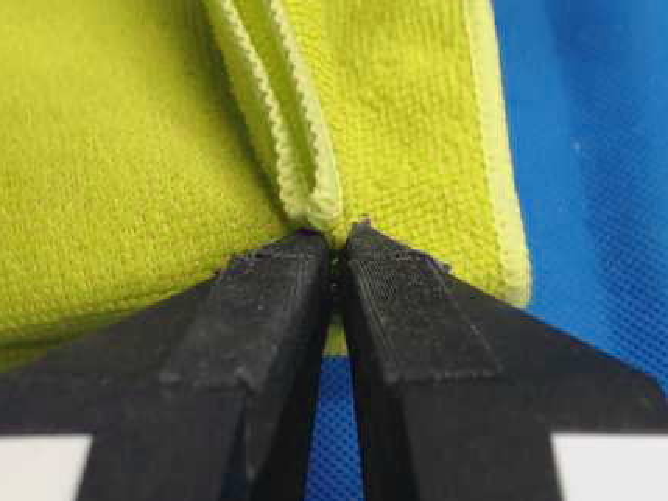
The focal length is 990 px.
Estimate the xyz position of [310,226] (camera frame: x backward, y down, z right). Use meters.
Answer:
(-0.152, -0.004, -0.004)

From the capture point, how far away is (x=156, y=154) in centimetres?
15.8

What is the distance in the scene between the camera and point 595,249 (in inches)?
6.01

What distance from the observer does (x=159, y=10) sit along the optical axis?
6.67 inches

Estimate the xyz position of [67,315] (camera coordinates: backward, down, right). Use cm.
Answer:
(-15.5, 1.0, -4.2)

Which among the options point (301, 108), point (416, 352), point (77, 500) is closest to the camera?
point (77, 500)

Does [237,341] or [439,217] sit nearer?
[237,341]

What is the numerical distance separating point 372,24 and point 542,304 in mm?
54

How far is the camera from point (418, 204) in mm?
158

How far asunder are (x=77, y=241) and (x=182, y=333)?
0.223 feet

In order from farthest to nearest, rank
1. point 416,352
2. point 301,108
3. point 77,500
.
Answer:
1. point 301,108
2. point 416,352
3. point 77,500

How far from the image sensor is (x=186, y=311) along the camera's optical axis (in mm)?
100

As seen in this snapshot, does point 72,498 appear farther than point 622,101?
No

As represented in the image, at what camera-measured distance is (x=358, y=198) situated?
0.158 metres

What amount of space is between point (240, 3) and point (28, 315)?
0.197 ft

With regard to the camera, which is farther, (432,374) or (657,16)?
(657,16)

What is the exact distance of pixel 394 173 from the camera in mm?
159

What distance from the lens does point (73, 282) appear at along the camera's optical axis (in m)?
0.154

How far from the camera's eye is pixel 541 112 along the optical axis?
0.159 metres

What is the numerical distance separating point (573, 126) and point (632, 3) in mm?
24

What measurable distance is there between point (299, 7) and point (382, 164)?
3.0cm

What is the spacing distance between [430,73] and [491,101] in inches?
0.43

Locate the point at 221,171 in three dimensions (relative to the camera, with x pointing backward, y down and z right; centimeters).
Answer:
(-15.8, -1.3, -1.8)
